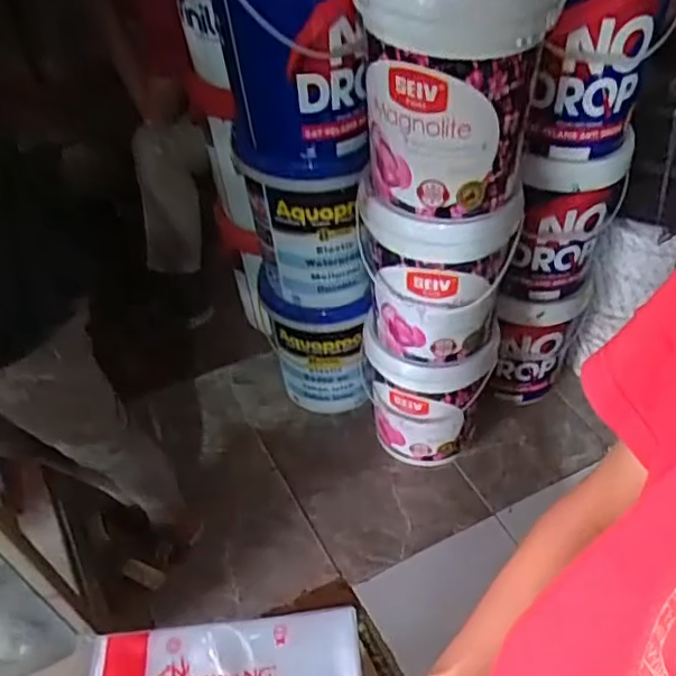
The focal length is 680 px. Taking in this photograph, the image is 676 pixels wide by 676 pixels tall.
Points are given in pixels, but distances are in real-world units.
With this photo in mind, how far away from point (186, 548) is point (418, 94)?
1070mm

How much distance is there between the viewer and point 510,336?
168.5 cm

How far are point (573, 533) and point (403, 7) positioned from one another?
0.830m

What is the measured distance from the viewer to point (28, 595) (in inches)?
45.66

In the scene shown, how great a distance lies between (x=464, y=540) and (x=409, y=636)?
0.269m

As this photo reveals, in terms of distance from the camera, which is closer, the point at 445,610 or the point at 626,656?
the point at 626,656

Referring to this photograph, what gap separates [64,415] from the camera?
1.081 metres

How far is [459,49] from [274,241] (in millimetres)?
638

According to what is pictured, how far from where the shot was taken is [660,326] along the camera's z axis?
12.96 inches

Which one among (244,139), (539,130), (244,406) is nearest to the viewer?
(539,130)

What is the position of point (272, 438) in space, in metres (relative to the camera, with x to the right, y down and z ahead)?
(-0.171, 0.284, 1.870)

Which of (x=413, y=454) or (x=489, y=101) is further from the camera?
(x=413, y=454)

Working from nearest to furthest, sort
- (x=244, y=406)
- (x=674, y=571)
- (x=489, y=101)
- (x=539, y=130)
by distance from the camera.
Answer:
(x=674, y=571) < (x=489, y=101) < (x=539, y=130) < (x=244, y=406)

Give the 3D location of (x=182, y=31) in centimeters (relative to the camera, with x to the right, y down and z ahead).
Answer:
(-32.1, -64.3, 168.2)

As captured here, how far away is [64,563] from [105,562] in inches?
5.18

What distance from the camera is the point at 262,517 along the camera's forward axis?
164.0 centimetres

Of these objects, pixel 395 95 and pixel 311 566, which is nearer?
pixel 395 95

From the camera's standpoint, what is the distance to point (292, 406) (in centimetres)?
192.8

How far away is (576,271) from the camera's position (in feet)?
5.273

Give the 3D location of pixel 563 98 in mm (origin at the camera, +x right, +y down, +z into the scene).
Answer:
(425, -437, 1310)

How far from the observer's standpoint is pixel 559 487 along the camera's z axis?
1.696m

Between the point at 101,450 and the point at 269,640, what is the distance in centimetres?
66.1

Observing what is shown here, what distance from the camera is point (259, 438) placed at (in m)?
1.862
